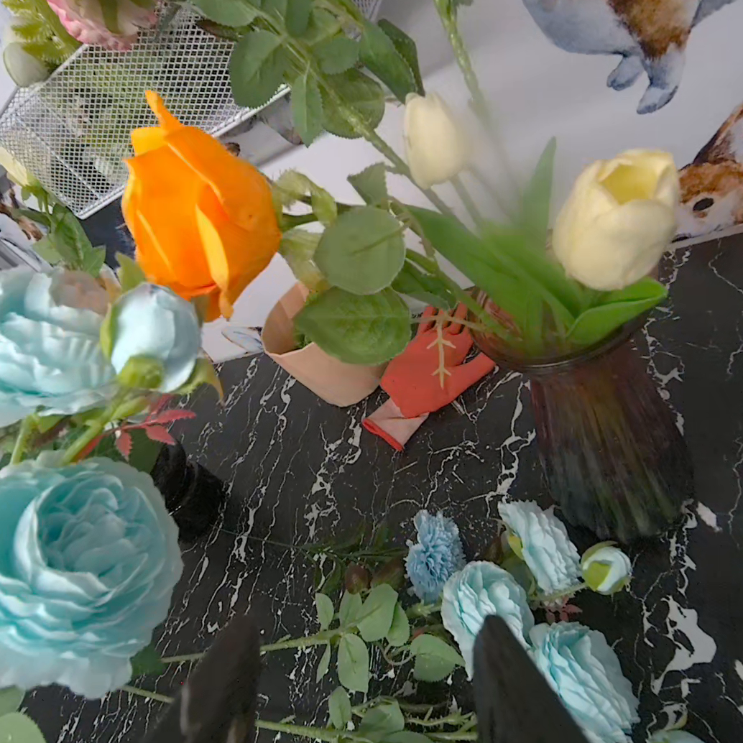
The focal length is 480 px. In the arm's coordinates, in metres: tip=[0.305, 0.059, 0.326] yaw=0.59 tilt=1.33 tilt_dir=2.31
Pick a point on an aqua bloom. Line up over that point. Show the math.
Aqua bloom: pixel (437, 560)
Where the gripper would land: below the image
Error right in the image ~ -0.091 m
Error up in the image ~ 0.152 m
Image right, in the arm's axes = (cos(yaw), sin(yaw)) = (cos(0.59), sin(0.59)) = (0.831, 0.556)
Image up, in the arm's axes = (-sin(yaw), cos(yaw)) = (-0.556, 0.831)
Move = error right * image right + error up * image up = -0.091 * (0.831, 0.556) + 0.152 * (-0.556, 0.831) = (-0.160, 0.076) m
Target = tip + move = (0.305, 0.059) + (-0.160, 0.076) = (0.145, 0.135) m
Length of the move = sqrt((-0.160)**2 + 0.076**2) = 0.177 m
Lined up already (within 0.02 m)? 0.177 >= 0.02, so no
